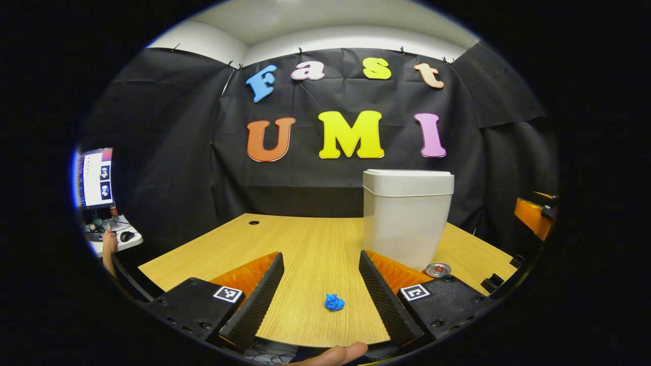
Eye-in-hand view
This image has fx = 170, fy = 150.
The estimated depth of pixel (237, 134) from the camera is 81.3 cm.
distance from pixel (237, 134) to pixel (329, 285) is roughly 94.4 cm
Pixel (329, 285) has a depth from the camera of 30.9 cm.
